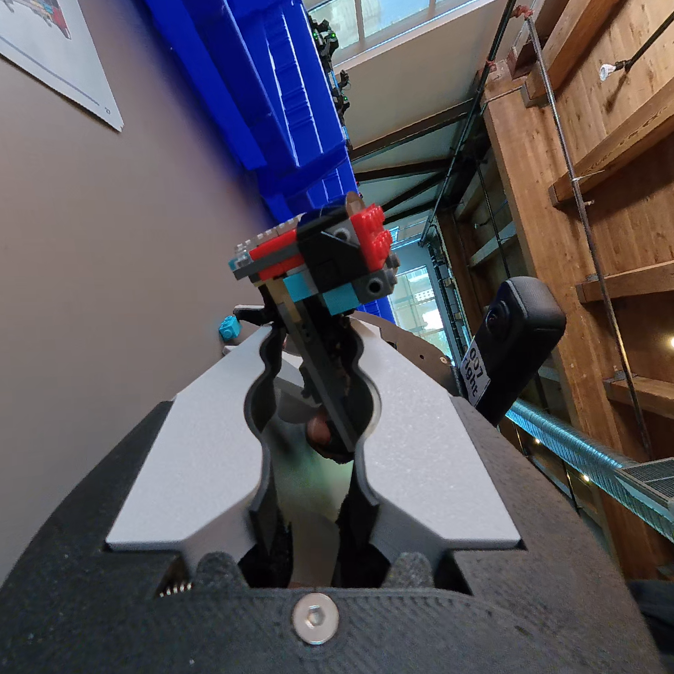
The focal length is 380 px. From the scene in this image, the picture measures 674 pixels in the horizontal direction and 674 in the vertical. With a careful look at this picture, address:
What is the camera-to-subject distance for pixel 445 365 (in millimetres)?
277

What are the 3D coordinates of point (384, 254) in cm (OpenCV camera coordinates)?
(1.3, -2.3, 11.4)

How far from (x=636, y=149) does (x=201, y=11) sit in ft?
14.183

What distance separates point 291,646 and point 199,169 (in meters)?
0.288

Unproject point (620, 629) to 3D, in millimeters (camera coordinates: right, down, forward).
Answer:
(39, 41, 52)

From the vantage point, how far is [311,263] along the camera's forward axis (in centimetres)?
11.2

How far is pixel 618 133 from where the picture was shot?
11.294 feet

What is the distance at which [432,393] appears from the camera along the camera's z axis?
3.82 inches

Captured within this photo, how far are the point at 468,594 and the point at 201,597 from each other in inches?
1.54

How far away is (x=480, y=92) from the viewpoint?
4.824 meters

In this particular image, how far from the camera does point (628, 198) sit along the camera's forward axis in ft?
13.077

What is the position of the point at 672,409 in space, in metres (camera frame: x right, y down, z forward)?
(3.057, 0.701, 3.649)

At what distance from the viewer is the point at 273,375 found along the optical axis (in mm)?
122

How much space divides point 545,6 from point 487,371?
5.125 meters

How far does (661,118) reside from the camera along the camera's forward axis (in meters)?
2.975

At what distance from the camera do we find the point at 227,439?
0.080 m

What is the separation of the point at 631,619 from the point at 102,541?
0.267 ft
